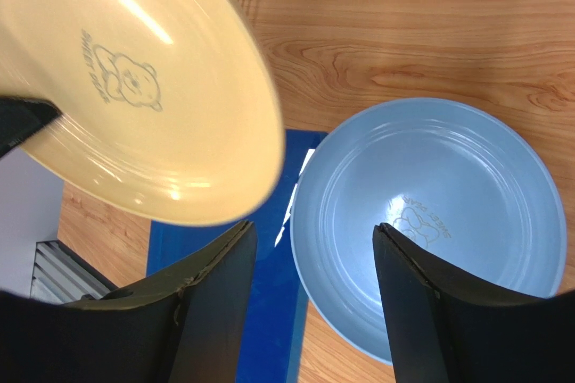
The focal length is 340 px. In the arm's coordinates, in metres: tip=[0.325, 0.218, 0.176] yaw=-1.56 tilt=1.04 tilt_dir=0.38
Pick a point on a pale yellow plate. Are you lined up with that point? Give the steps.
Pale yellow plate: at (165, 141)
Spot straight below the gripper: (408, 219)
Offset right in the picture ~ -0.101 m
Offset up in the picture ~ 0.049 m
Picture right, in the arm's axes = (cos(yaw), sin(yaw)) = (cos(-1.56), sin(-1.56)) = (0.011, -1.000)
Picture up, in the arm's axes = (-sin(yaw), cos(yaw)) = (1.000, 0.011)
Move = offset right * picture right + offset up * picture up = -0.101 * (0.011, -1.000) + 0.049 * (1.000, 0.011) = (0.048, 0.102) m
Goal = tip + move = (0.325, 0.218) + (0.048, 0.102) = (0.373, 0.320) m
Distance to move = sqrt(0.048**2 + 0.102**2) = 0.113 m
Lined up (within 0.02 m)? 0.113 >= 0.02, so no
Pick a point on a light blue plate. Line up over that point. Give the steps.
Light blue plate: at (422, 166)
Spot straight below the gripper: (408, 219)
Offset right in the picture ~ 0.013 m
Offset up in the picture ~ 0.041 m
Picture right, in the arm's axes = (cos(yaw), sin(yaw)) = (cos(-1.56), sin(-1.56)) = (0.011, -1.000)
Picture up, in the arm's axes = (-sin(yaw), cos(yaw)) = (1.000, 0.011)
Move = offset right * picture right + offset up * picture up = 0.013 * (0.011, -1.000) + 0.041 * (1.000, 0.011) = (0.041, -0.013) m
Goal = tip + move = (0.325, 0.218) + (0.041, -0.013) = (0.366, 0.205) m
Distance to move = sqrt(0.041**2 + (-0.013)**2) = 0.043 m
Lined up before the move (within 0.02 m)? 0.043 >= 0.02, so no
